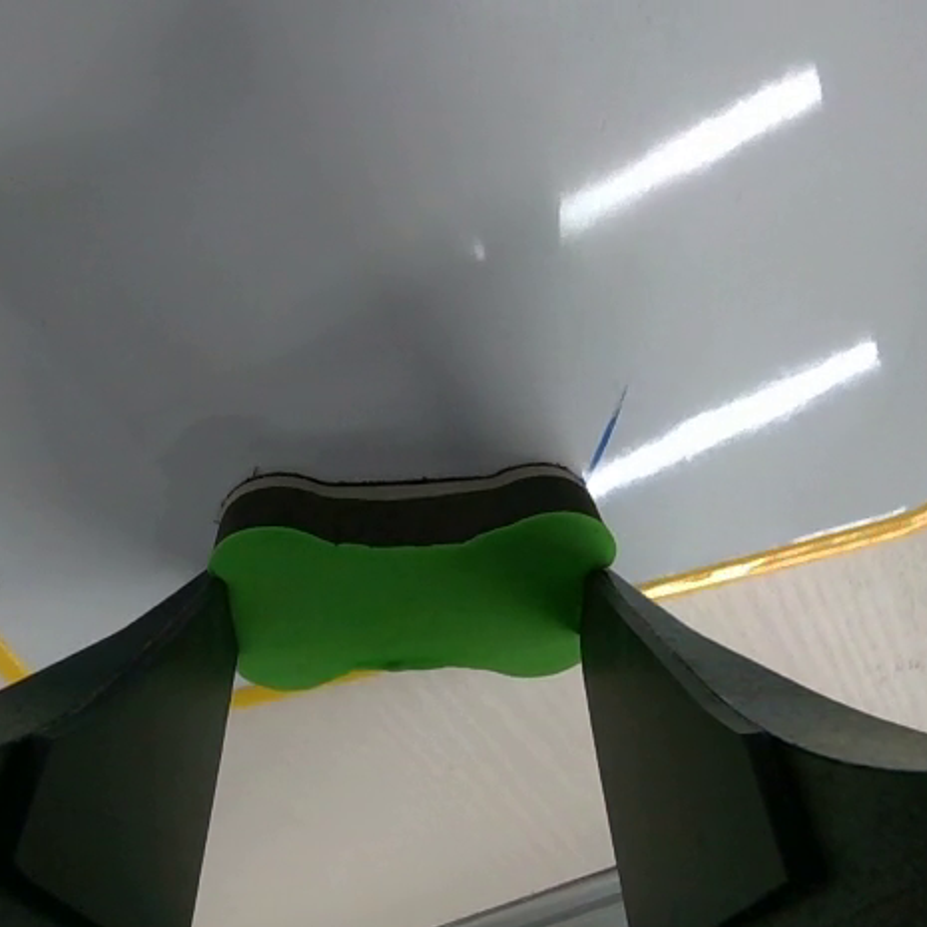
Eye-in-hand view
**Question:** Test: the green eraser block at x=461, y=573 width greater than 80 millimeters?
[A] No
[B] Yes
**Answer:** [A] No

**Question:** What's the span of the green eraser block at x=461, y=573 along its longest direction?
[A] 24 millimeters
[B] 15 millimeters
[C] 40 millimeters
[D] 64 millimeters
**Answer:** [D] 64 millimeters

**Question:** What's the range from the camera to the green eraser block at x=461, y=573?
[A] 137 millimeters
[B] 63 millimeters
**Answer:** [A] 137 millimeters

